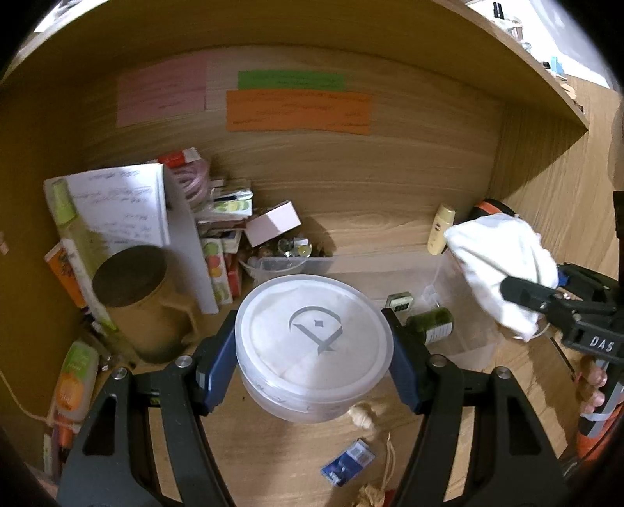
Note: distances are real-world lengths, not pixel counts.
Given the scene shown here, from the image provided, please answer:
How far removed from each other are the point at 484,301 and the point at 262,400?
162 millimetres

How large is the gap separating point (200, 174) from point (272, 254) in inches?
5.49

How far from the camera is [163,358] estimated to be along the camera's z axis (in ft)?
0.708

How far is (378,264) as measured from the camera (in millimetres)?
301

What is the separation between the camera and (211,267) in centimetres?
27.1

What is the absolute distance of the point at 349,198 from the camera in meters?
0.389

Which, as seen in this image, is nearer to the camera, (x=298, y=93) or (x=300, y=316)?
(x=300, y=316)

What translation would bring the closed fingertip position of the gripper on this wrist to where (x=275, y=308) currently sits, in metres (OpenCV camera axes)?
(-0.014, -0.012, -0.038)

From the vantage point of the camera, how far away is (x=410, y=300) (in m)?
0.303

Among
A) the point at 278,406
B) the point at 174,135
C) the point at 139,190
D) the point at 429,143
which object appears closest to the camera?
the point at 278,406

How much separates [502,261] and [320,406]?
0.481ft

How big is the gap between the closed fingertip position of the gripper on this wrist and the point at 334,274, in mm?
178

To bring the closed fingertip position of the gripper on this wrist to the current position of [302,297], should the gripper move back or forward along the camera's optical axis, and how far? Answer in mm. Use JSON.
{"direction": "back", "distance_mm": 31}

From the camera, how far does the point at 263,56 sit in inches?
9.41

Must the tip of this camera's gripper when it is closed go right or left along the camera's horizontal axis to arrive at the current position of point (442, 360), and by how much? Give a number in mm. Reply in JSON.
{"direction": "right", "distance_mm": 49}

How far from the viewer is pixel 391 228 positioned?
43.7 centimetres

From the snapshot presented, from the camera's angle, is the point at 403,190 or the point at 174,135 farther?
the point at 403,190

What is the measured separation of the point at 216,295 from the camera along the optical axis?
299 millimetres

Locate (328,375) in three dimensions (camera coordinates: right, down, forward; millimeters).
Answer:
(6, 41, 72)

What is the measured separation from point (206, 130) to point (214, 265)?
18.9cm

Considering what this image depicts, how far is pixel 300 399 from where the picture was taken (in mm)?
64

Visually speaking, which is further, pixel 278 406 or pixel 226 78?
pixel 226 78

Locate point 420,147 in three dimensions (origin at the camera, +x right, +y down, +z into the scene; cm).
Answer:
(19.0, -18.0, 35.6)

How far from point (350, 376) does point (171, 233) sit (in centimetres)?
22.8

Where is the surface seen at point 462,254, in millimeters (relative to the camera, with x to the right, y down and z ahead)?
(105, 1, 142)

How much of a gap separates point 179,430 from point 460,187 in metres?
0.537

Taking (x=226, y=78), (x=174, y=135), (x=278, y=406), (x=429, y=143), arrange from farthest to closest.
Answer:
(x=429, y=143), (x=174, y=135), (x=226, y=78), (x=278, y=406)
